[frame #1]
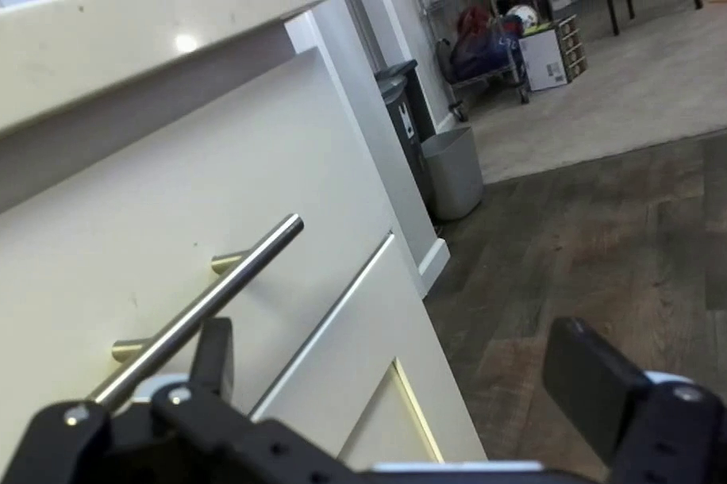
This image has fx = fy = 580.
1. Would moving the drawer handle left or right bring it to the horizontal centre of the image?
right
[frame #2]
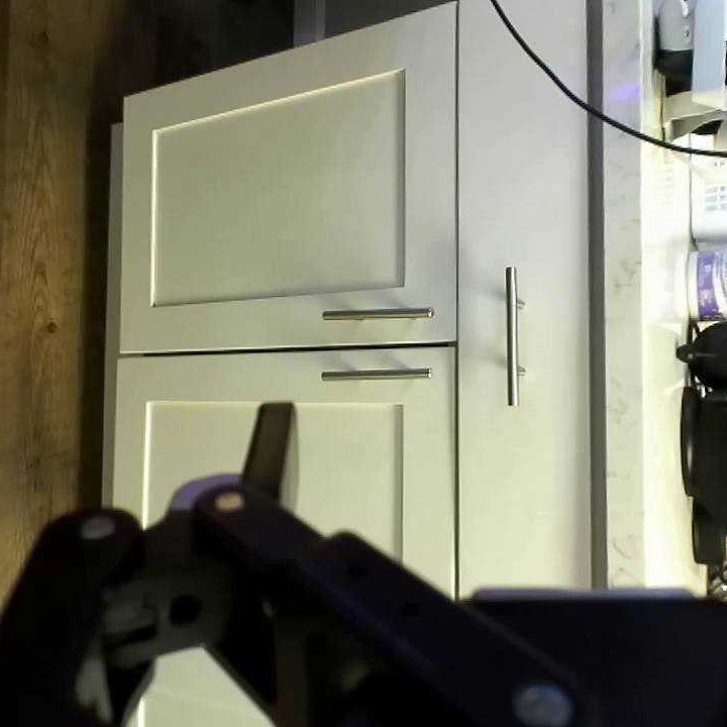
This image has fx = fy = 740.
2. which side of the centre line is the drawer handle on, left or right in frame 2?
right
